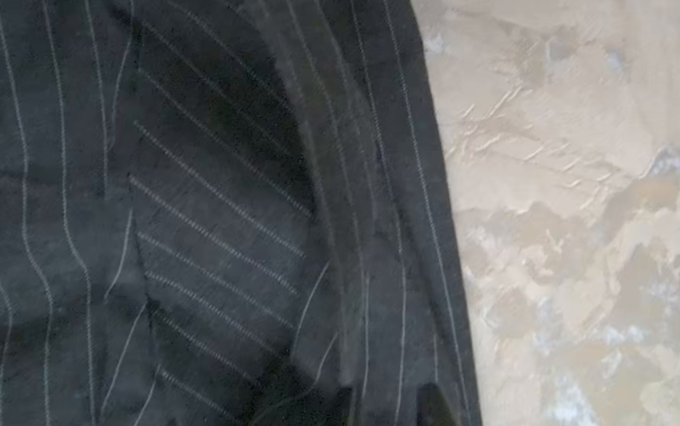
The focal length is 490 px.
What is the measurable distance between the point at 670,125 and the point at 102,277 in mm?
223

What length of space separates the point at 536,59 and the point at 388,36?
6.2cm

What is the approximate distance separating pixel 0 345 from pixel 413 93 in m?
0.153

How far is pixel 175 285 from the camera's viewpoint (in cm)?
17.9

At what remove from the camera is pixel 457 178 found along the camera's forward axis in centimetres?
18.7

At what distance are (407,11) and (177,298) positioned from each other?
125 millimetres

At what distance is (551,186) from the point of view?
0.189 meters

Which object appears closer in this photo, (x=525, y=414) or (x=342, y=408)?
(x=342, y=408)

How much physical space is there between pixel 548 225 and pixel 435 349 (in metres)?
0.064

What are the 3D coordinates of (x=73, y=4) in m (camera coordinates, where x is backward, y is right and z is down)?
(-0.161, -0.086, -0.064)

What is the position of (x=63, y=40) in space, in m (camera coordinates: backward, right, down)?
(-0.162, -0.088, -0.053)

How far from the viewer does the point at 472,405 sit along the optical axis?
0.636 ft

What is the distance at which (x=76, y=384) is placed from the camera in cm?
17.6

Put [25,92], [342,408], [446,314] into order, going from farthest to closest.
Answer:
[446,314] > [25,92] > [342,408]

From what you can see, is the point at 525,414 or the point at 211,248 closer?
the point at 211,248

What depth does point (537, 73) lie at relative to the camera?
0.604 feet

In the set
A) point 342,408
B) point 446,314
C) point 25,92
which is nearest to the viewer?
point 342,408

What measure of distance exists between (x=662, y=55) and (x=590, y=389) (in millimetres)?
132

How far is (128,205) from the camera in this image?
17.2 centimetres

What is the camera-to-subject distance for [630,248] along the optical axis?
19.4cm

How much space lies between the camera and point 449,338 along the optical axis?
19.0cm

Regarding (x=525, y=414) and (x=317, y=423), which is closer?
(x=317, y=423)

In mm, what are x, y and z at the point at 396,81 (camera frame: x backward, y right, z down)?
(-175, 21, -46)
